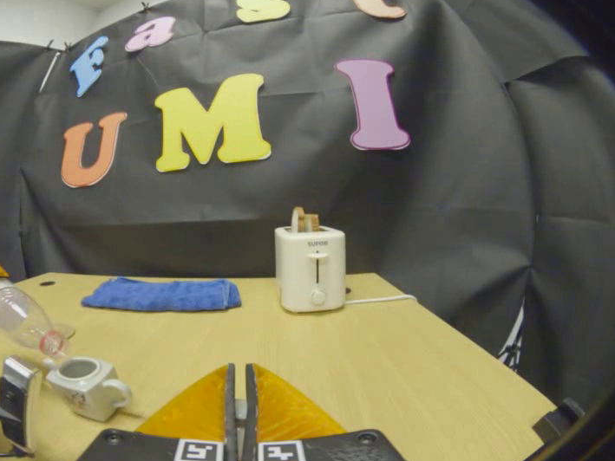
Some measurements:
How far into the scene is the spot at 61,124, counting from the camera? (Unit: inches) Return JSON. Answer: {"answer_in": 34.8}
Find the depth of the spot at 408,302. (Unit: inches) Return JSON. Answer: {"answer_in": 22.7}
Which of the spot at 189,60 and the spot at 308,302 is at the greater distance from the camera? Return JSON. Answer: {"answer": "spot at 189,60"}
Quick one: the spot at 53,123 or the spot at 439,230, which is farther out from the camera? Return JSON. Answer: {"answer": "spot at 53,123"}
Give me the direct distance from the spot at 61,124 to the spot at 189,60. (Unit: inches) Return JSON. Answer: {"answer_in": 28.9}
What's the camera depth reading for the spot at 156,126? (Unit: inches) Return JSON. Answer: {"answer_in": 32.4}
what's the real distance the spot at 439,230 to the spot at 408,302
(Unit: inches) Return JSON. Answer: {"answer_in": 11.0}
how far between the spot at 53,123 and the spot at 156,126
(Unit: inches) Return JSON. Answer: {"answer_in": 28.6}
